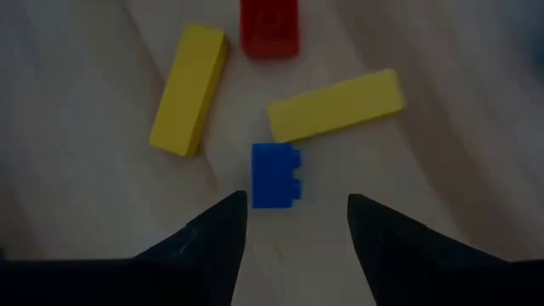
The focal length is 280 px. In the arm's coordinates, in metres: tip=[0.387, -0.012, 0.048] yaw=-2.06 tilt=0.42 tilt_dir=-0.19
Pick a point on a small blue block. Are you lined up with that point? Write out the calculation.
Small blue block: pixel (275, 173)
Spot straight below the gripper: (304, 193)
Error right in the image ≈ -0.014 m
Error up in the image ≈ 0.009 m
Image right, in the arm's axes = (cos(yaw), sin(yaw)) = (cos(-2.06), sin(-2.06)) = (-0.470, -0.883)
Image up, in the arm's axes = (-sin(yaw), cos(yaw)) = (0.883, -0.470)
Move = error right · image right + error up · image up = -0.014 · (-0.470, -0.883) + 0.009 · (0.883, -0.470) = (0.015, 0.008) m
Goal = tip + move = (0.387, -0.012) + (0.015, 0.008) = (0.402, -0.004) m
Length of the move = √(0.015² + 0.008²) = 0.017 m
Lined up (within 0.02 m)? 0.017 < 0.02, so yes
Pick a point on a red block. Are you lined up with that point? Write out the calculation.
Red block: pixel (268, 27)
Spot straight below the gripper: (304, 193)
Error right in the image ≈ -0.019 m
Error up in the image ≈ 0.087 m
Image right, in the arm's axes = (cos(yaw), sin(yaw)) = (cos(-2.06), sin(-2.06)) = (-0.470, -0.883)
Image up, in the arm's axes = (-sin(yaw), cos(yaw)) = (0.883, -0.470)
Move = error right · image right + error up · image up = -0.019 · (-0.470, -0.883) + 0.087 · (0.883, -0.470) = (0.086, -0.024) m
Goal = tip + move = (0.387, -0.012) + (0.086, -0.024) = (0.473, -0.036) m
Length of the move = √(0.086² + (-0.024)²) = 0.089 m
Lined up (within 0.02 m)? 0.089 ≥ 0.02, so no
